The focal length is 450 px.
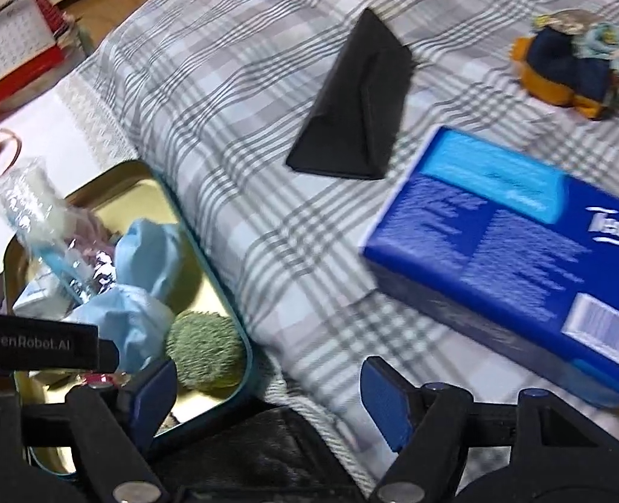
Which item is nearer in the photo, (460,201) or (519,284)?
(519,284)

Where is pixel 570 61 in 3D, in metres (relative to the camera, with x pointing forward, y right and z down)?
(0.286, 0.206, -0.147)

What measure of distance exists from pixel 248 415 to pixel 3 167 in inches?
23.39

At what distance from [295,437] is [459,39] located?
0.392 meters

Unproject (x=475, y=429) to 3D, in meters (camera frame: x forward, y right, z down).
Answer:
(0.089, 0.037, 0.038)

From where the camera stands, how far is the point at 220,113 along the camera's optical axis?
0.393m

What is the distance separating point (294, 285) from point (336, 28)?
31.6cm

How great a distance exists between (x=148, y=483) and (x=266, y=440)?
22.0 centimetres

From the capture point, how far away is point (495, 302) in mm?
190

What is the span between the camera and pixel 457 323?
9.07 inches

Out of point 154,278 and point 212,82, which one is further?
point 212,82

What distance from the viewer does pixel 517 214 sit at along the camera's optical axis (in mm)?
203

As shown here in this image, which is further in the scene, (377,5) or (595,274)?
(377,5)

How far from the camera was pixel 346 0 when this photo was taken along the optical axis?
45.8 cm

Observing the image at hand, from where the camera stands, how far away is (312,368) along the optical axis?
25.5 cm

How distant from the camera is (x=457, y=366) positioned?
23.7cm

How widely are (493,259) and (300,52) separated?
13.06 inches

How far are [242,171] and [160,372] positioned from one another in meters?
0.252

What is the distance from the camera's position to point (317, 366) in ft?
0.833

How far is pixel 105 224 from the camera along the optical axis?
447 millimetres

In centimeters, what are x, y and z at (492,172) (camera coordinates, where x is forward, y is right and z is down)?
(21.8, 9.5, -4.1)

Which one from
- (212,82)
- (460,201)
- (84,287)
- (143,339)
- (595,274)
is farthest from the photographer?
(212,82)

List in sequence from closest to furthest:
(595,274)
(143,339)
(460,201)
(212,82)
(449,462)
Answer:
1. (449,462)
2. (595,274)
3. (460,201)
4. (143,339)
5. (212,82)
